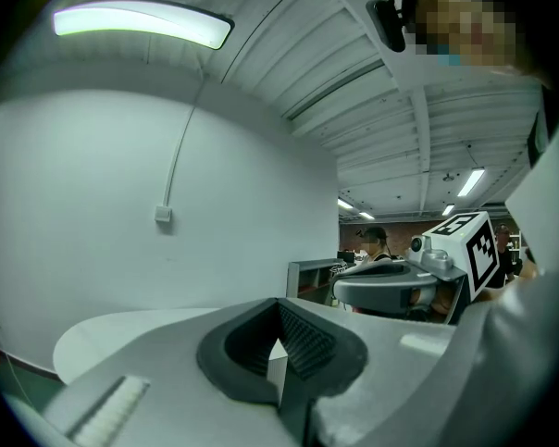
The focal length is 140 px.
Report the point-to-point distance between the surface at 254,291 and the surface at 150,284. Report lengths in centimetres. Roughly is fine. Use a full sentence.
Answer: The Euclidean distance from the surface at 254,291 to the surface at 150,284 measures 74 centimeters.
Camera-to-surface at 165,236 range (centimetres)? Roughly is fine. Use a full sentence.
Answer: Seen from the camera, the surface at 165,236 lies at a depth of 67 centimeters.
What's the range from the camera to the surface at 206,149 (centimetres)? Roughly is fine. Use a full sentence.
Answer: Along the camera's viewing axis, the surface at 206,149 is 84 centimeters out.
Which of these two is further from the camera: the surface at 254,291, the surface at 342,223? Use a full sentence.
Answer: Looking at the surface at 254,291 and the surface at 342,223, the one further back is the surface at 342,223.
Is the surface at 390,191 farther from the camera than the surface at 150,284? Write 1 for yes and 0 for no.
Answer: 1
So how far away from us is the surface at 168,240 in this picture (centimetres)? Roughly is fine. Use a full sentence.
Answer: Seen from the camera, the surface at 168,240 lies at a depth of 68 centimeters.
